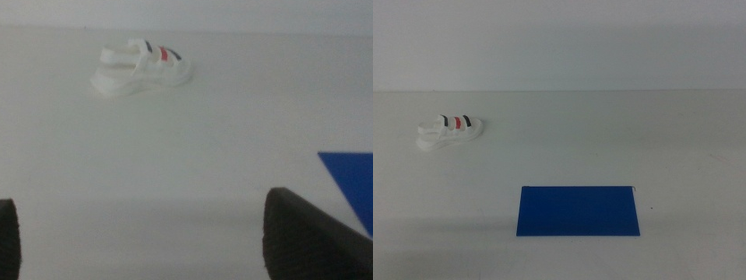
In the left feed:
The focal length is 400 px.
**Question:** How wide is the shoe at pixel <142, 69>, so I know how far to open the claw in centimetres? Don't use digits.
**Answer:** six centimetres

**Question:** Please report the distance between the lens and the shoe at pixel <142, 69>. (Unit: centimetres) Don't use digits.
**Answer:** forty-six centimetres

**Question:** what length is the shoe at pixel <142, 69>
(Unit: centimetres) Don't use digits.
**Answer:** ten centimetres

